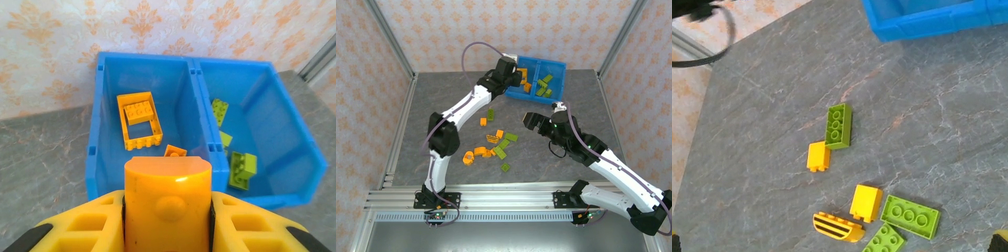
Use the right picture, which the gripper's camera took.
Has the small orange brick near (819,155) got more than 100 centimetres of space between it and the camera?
no
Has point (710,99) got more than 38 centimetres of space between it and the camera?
yes
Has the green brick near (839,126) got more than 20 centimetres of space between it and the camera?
yes
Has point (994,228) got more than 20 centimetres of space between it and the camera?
yes
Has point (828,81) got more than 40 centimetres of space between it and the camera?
yes
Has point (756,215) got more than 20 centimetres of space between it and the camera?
yes
